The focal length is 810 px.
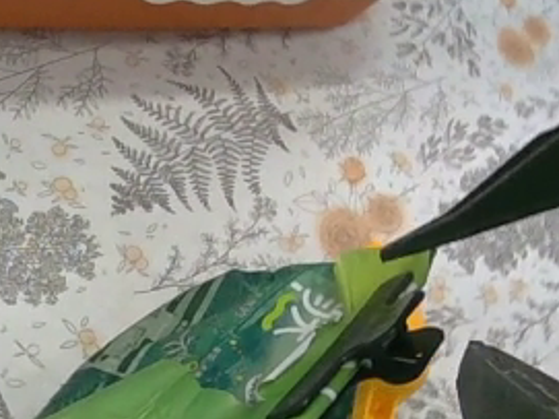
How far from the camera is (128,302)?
1.555 ft

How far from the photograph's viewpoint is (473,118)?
0.67 m

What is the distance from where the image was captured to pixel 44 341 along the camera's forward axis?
44.1 cm

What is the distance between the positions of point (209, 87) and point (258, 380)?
305mm

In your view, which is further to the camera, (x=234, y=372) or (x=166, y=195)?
(x=166, y=195)

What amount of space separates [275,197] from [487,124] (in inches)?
8.61

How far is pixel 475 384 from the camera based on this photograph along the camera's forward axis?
0.461 ft

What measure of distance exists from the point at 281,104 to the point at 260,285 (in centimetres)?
23.1

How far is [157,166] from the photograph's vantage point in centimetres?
52.1

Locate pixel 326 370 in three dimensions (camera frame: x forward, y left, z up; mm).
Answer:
(291, -17, -58)

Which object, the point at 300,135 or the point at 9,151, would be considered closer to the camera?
the point at 9,151

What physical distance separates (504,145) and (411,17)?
130 mm

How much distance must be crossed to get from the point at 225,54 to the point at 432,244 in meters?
0.34

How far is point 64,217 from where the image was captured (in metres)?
0.48

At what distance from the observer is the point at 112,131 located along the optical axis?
51.7cm

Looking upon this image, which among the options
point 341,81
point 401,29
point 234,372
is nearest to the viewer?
point 234,372

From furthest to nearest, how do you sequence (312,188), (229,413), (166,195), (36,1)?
(312,188), (166,195), (36,1), (229,413)

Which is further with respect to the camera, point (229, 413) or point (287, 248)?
point (287, 248)

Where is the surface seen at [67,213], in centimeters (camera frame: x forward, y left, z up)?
(48.0, 12.8, -0.3)

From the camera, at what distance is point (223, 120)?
0.56 metres

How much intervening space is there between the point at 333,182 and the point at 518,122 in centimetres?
20.4

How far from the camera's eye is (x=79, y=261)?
0.47m

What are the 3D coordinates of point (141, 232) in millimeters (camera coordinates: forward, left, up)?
(496, 86, -14)
